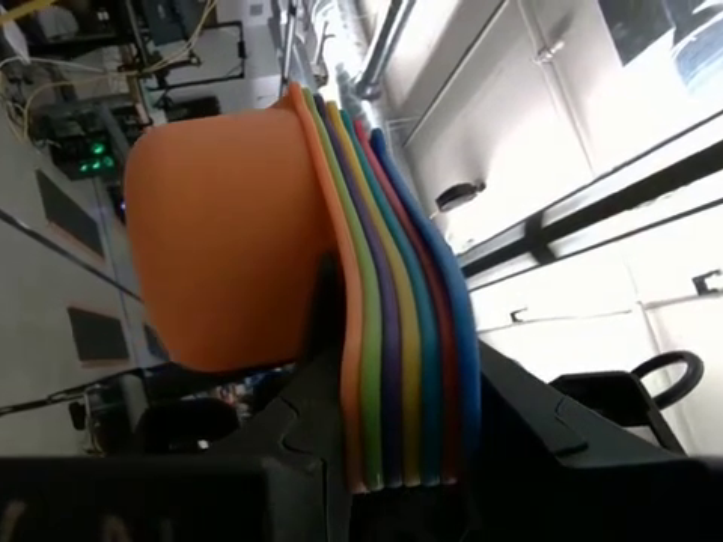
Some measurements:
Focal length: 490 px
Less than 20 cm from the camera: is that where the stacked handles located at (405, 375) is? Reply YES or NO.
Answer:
YES.
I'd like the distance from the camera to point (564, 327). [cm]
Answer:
315.5
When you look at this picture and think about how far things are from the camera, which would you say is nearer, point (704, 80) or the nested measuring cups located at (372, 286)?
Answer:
nested measuring cups located at (372, 286)
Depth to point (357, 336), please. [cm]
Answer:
8.5
